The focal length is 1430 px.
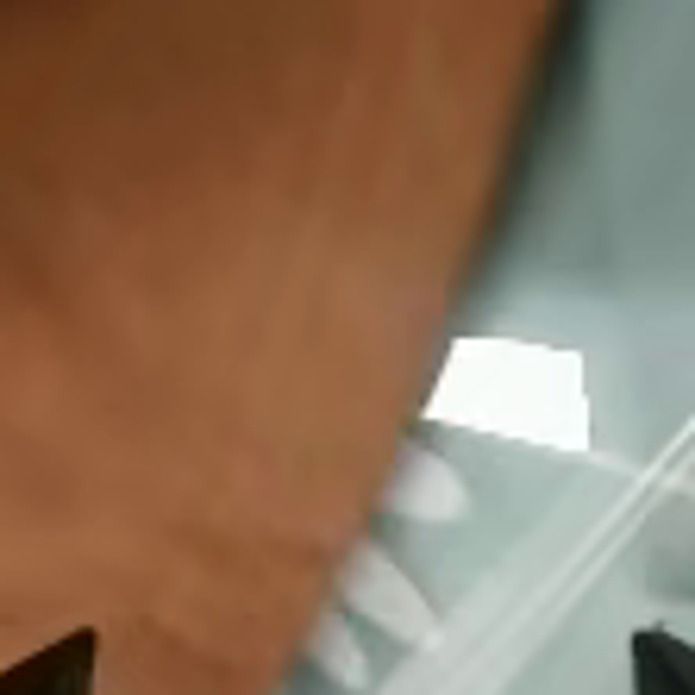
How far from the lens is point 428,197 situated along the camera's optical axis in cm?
15.8

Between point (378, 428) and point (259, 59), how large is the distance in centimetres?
5.2

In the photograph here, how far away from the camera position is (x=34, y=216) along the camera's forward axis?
0.650 ft

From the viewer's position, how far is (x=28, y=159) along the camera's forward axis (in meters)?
0.19

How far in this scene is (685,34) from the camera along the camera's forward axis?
0.14 m

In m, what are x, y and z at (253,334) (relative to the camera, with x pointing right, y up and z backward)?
(-0.012, 0.002, -0.186)

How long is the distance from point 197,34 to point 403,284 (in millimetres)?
37

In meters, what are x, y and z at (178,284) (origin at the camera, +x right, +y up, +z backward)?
(-0.022, 0.008, -0.188)

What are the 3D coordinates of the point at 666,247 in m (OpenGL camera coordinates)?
(0.033, 0.010, -0.149)

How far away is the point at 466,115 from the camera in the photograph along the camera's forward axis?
0.489ft

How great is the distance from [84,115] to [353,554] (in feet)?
0.24

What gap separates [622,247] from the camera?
152 millimetres

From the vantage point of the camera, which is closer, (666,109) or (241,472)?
(666,109)

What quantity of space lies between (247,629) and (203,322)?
0.205ft

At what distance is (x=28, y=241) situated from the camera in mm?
202

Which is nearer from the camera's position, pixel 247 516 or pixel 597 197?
pixel 597 197

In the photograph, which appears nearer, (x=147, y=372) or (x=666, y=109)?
(x=666, y=109)

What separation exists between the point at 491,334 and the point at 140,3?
56 mm

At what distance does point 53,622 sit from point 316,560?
66 mm

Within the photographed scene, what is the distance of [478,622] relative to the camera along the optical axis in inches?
7.81

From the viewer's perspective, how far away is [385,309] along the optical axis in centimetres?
17.2
